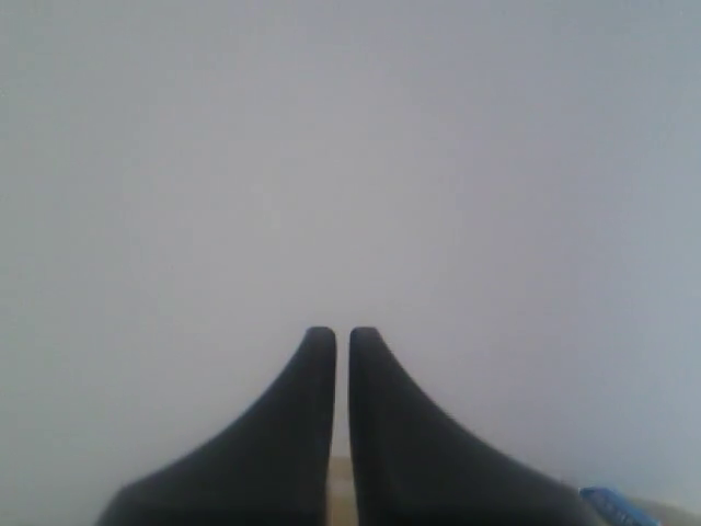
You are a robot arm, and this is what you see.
The camera depth at point (179, 107) is 35.3 cm.
The camera sees point (190, 185) at a depth of 35.7 cm.
The real-world distance between point (197, 98) and point (349, 32) is approximately 10.7 cm.
